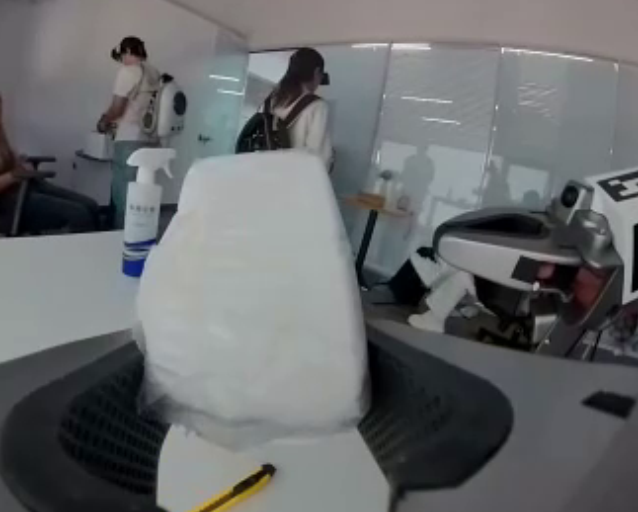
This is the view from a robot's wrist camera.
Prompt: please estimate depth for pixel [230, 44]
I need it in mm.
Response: 3149 mm

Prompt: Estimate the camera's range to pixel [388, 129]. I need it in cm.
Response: 279.7 cm

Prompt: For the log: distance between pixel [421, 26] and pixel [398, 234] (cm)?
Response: 209.5 cm

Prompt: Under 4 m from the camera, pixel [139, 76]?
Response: yes

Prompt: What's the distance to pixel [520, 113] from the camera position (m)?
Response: 2.225 m

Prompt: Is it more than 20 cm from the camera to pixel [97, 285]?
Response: yes

